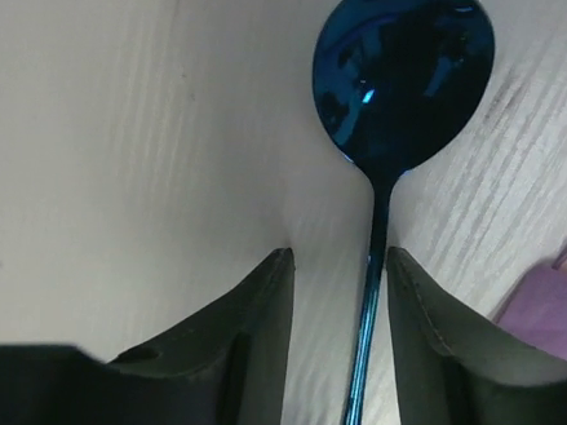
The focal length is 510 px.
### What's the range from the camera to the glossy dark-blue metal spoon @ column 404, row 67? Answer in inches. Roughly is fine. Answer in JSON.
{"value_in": 4}

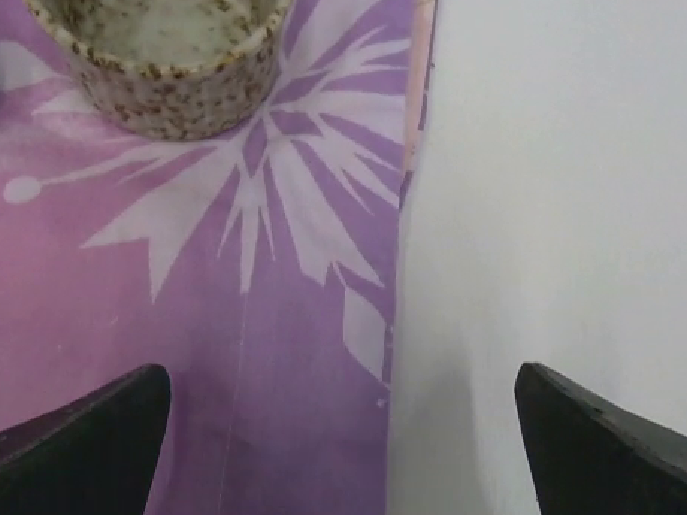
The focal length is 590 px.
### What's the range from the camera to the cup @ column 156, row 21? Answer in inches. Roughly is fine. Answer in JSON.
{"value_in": 8}

